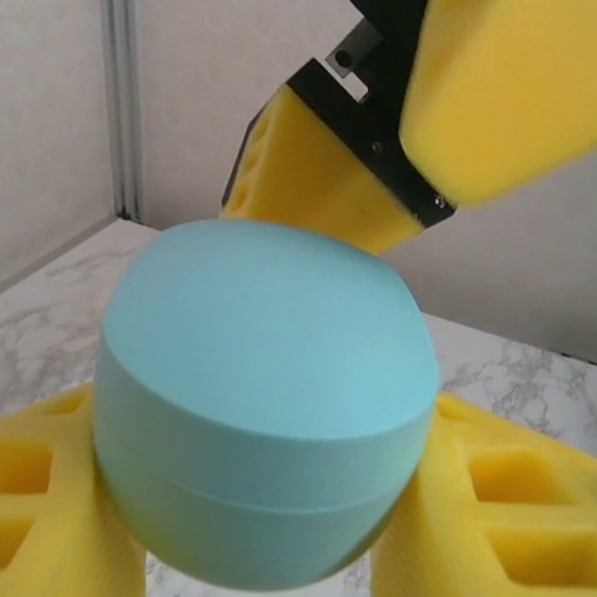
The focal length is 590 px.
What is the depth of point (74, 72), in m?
0.772
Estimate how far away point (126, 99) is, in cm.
85.3
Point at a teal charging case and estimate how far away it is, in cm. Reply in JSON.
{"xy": [267, 383], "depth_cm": 5.5}
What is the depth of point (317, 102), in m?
0.164
